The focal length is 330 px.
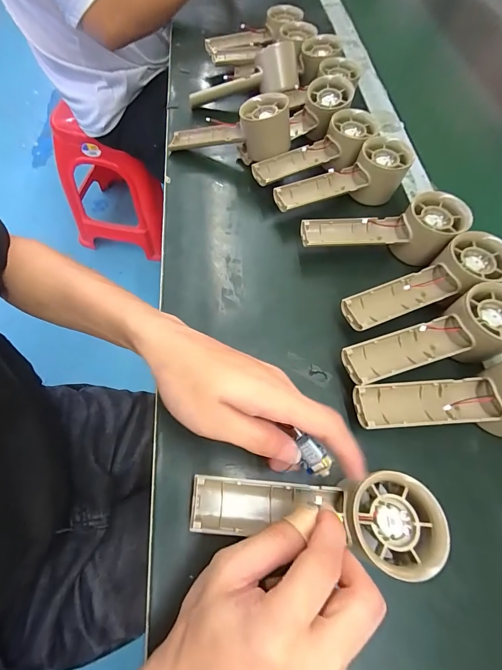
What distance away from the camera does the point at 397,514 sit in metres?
0.236

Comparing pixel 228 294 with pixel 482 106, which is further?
pixel 482 106

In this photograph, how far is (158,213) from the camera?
1.027 metres

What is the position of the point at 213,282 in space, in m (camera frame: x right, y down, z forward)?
(-0.043, -0.059, 0.346)

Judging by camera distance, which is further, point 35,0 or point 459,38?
point 459,38

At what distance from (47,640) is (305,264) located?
1.516ft

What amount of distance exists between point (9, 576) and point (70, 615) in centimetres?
8.3

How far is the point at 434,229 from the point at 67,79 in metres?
0.849

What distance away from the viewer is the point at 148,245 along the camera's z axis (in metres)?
1.165

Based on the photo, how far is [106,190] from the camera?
1349 mm

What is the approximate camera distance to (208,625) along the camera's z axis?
173 mm

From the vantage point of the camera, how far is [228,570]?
7.46 inches

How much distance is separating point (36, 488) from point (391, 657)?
303 millimetres

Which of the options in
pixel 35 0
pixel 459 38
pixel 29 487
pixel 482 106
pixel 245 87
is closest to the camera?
pixel 29 487

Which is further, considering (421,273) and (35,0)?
(35,0)

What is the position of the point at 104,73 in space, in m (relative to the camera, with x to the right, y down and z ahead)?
(-0.330, -0.588, 0.655)

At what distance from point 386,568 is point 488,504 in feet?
0.422

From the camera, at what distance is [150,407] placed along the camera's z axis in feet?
1.523

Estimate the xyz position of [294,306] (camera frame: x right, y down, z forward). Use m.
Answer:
(0.042, -0.034, 0.351)

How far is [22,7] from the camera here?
55.2 centimetres

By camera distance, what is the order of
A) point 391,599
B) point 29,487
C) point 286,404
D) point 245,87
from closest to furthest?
point 286,404
point 391,599
point 29,487
point 245,87

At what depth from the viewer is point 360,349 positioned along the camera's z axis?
302mm

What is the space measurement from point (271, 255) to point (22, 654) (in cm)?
46.9
